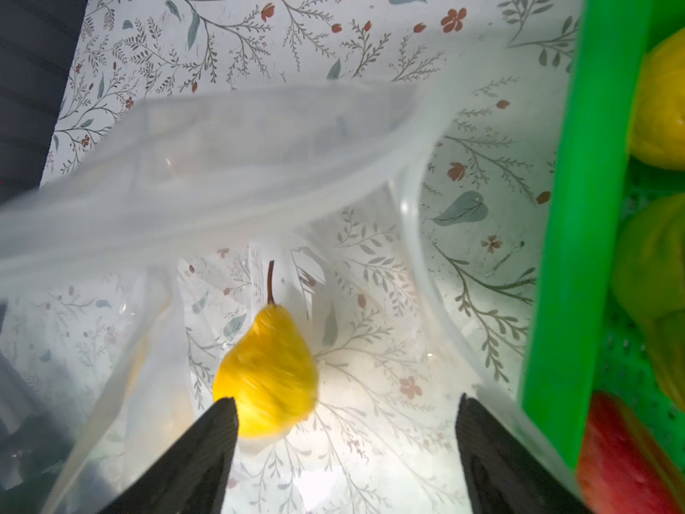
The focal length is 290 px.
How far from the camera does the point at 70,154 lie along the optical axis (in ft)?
1.265

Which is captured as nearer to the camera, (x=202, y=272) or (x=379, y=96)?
(x=379, y=96)

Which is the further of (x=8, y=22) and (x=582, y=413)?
(x=8, y=22)

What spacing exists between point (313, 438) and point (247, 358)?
0.356 ft

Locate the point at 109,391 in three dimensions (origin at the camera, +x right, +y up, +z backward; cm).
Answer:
(-25.0, -13.6, -31.9)

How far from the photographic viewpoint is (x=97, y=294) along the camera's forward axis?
340mm

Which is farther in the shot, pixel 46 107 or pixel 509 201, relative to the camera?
pixel 46 107

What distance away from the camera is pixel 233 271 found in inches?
10.25

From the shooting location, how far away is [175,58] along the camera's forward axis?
31.2 centimetres

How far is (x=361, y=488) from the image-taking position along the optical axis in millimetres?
201

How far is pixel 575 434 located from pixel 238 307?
0.233 m

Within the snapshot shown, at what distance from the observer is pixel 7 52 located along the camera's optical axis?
1.273ft

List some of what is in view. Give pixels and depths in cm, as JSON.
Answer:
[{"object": "yellow pear", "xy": [269, 369], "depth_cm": 14.7}]

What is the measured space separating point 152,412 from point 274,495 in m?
0.150

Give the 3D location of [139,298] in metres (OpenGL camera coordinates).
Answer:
(-0.214, -0.041, -0.310)

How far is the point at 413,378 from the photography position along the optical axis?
0.629 feet

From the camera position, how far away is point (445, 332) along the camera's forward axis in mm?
185

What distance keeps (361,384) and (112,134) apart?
389 millimetres
